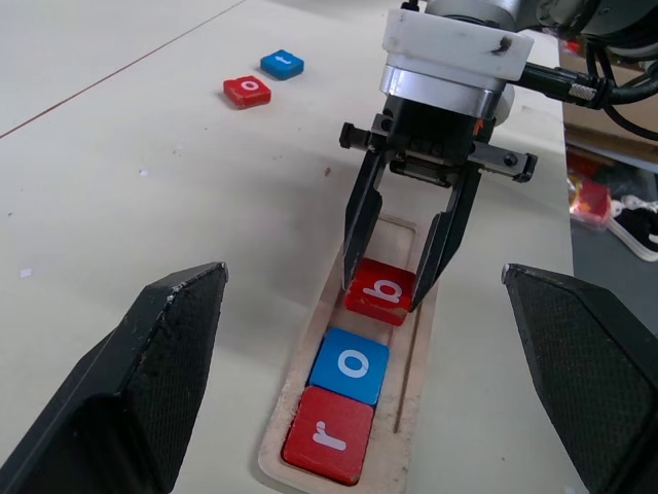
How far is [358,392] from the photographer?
6.81 inches

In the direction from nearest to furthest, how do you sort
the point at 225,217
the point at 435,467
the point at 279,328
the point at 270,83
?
1. the point at 435,467
2. the point at 279,328
3. the point at 225,217
4. the point at 270,83

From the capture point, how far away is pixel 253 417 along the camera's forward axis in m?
0.17

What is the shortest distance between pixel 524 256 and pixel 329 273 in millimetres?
131

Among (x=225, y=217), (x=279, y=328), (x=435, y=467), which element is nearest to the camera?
(x=435, y=467)

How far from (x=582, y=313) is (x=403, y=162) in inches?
5.62

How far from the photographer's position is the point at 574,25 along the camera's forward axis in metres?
0.20

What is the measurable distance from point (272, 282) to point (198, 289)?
0.13 meters

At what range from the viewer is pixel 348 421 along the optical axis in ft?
0.54

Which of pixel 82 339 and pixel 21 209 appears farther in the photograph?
pixel 21 209

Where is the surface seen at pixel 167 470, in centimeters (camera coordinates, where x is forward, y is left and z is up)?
(6.8, 2.8, -3.7)

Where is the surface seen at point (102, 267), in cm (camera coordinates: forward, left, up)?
(19.8, 11.2, -0.7)

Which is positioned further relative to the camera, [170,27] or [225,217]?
[170,27]

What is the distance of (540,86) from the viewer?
139 millimetres

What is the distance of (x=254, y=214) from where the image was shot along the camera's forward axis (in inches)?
9.49

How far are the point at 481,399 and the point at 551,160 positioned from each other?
0.820 feet

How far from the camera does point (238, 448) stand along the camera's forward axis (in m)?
0.16

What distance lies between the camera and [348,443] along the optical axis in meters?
0.16

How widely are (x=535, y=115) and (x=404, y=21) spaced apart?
0.33 m

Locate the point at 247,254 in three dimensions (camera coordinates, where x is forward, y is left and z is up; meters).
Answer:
(0.220, 0.044, -0.002)

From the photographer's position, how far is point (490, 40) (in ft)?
0.40

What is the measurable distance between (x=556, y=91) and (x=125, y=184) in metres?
0.22
